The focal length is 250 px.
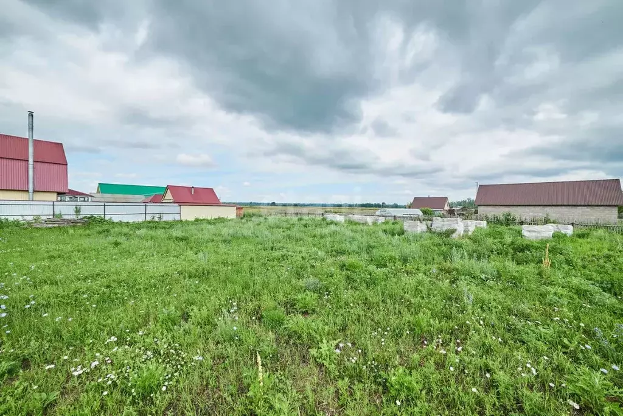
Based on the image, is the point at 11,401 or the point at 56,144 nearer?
the point at 11,401

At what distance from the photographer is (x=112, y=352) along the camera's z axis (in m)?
2.88

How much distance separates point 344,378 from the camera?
2570 mm

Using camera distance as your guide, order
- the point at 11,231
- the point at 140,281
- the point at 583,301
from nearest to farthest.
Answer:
the point at 583,301
the point at 140,281
the point at 11,231

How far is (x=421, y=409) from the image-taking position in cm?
216

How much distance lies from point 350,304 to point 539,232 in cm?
993

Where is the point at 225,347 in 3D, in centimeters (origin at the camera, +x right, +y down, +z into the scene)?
(-102, 165, 300)

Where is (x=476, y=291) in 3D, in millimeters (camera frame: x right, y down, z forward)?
(2796, 1416, 4312)

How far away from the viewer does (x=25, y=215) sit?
676 inches

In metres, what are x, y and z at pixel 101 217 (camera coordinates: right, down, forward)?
(-16.40, 0.76, 19.86)

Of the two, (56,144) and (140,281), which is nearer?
(140,281)

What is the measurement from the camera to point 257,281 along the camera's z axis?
5012mm

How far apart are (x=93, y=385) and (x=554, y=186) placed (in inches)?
1640

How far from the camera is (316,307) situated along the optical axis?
13.0 ft

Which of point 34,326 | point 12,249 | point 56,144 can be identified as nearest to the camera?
point 34,326

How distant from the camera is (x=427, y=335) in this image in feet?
10.6

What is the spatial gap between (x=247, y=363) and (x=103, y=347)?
177 cm

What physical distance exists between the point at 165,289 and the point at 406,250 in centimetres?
581

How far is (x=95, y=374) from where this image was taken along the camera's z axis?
8.50ft

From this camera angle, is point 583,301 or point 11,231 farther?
point 11,231

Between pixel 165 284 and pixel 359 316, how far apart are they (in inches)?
151

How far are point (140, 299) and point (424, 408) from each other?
446 centimetres

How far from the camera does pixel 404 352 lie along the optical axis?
290 cm
